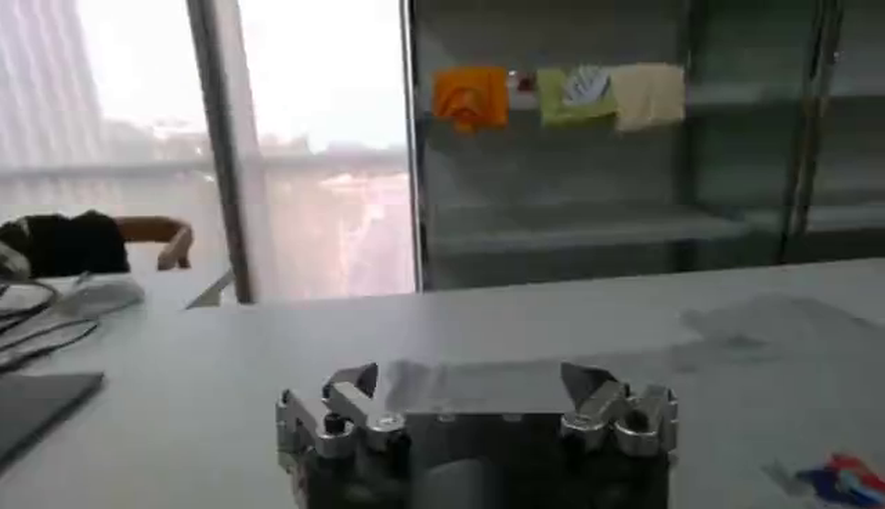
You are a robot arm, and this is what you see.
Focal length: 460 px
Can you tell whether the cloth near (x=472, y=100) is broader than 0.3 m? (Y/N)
N.

